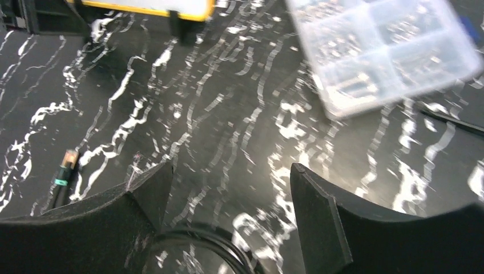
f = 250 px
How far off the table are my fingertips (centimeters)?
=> 12 centimetres.
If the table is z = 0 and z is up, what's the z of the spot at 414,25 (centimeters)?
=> 4 centimetres.
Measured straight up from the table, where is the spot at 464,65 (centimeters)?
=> 4 centimetres.
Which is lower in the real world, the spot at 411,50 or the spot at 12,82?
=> The spot at 12,82.
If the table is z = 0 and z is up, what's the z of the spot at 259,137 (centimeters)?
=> 0 centimetres.
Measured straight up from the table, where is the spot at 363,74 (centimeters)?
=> 4 centimetres.
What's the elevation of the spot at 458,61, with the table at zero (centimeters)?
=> 4 centimetres.
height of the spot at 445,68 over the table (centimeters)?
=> 4 centimetres.
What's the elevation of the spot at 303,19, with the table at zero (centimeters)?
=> 4 centimetres.
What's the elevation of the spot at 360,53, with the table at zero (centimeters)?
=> 4 centimetres.
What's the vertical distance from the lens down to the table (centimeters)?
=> 27 centimetres.
